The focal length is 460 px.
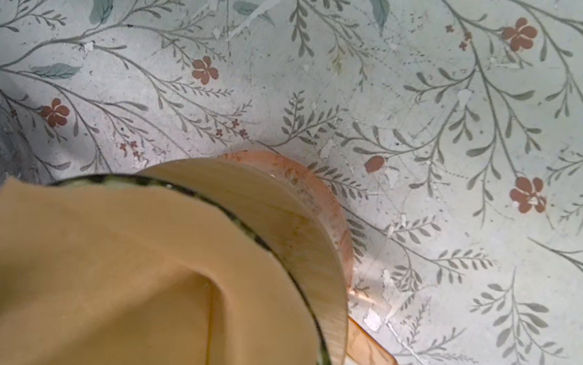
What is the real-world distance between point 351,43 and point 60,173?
175 mm

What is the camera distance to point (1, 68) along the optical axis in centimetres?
25.7

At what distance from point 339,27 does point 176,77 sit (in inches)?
3.57

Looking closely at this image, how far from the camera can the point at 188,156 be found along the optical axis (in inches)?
9.86

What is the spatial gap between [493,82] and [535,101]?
0.076 ft

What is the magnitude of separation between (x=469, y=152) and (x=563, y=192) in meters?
0.051

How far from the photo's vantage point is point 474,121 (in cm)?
23.2

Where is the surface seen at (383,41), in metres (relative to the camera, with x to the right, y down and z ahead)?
(0.048, -0.069, 0.233)

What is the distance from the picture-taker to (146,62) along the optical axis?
248 millimetres

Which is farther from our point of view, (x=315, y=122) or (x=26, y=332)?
(x=315, y=122)

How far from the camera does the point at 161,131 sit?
25.1 cm

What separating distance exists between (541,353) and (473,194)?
0.086 m

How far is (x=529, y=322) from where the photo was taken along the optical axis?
23.9cm

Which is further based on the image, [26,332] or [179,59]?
[179,59]

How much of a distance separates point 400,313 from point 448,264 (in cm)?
3.5

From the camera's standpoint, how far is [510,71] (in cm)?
22.8

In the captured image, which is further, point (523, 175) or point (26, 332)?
point (523, 175)

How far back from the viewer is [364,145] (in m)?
0.240

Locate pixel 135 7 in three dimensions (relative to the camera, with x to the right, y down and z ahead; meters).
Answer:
(-0.085, -0.089, 0.246)

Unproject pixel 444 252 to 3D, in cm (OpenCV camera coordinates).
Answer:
(8.0, 3.4, 24.0)

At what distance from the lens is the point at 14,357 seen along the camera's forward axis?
114 mm
